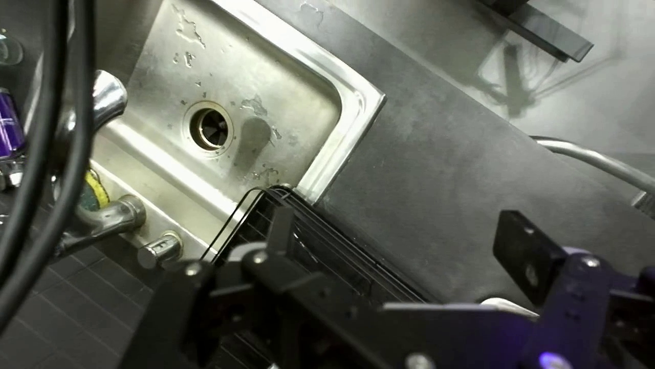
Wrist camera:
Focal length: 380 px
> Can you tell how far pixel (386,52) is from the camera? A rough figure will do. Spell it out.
five hundred thirty-three millimetres
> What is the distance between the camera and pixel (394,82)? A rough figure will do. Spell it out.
five hundred thirty-eight millimetres
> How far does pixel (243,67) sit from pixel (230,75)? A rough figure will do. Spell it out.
twenty-nine millimetres
